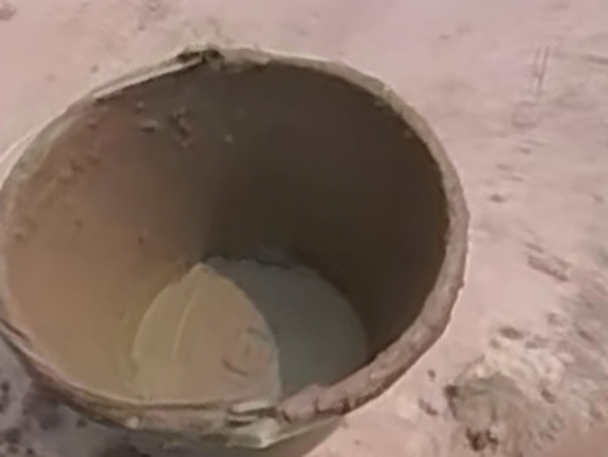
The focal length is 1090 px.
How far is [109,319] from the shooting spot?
0.718 metres

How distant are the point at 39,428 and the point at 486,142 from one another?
385 millimetres

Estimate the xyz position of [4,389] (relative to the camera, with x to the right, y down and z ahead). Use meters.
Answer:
(-0.199, 0.108, 0.732)

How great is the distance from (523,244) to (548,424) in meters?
0.139

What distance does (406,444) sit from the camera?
2.312ft

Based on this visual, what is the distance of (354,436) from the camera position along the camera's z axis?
0.706 metres

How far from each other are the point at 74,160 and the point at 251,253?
16.9 cm

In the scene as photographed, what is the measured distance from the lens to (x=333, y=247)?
0.736 meters

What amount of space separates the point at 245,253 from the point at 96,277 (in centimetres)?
11.8

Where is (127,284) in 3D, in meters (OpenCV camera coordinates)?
(-0.117, 0.037, 0.723)

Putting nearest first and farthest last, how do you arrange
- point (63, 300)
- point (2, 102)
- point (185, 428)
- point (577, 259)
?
point (185, 428), point (63, 300), point (577, 259), point (2, 102)

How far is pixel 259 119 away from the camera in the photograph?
0.684 m

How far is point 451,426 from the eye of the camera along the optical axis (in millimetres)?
705

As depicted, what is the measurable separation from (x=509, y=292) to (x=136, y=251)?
257 millimetres

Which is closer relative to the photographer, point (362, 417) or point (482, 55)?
point (362, 417)

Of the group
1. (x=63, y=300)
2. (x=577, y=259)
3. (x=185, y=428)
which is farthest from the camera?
(x=577, y=259)

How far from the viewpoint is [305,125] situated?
67.5cm

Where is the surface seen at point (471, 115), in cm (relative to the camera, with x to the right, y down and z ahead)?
(12.8, -8.7, 84.1)

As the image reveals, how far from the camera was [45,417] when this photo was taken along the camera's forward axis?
716 millimetres

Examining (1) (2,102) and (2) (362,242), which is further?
(1) (2,102)

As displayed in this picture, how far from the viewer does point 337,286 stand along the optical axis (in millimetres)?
758

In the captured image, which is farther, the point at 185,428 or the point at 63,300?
the point at 63,300

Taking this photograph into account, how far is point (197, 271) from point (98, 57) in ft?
0.726
